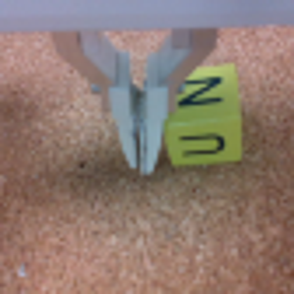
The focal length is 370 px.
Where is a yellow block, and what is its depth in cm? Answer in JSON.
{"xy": [204, 127], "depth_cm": 16.3}
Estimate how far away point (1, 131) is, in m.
0.23
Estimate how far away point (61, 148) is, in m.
0.21
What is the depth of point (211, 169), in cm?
18.4
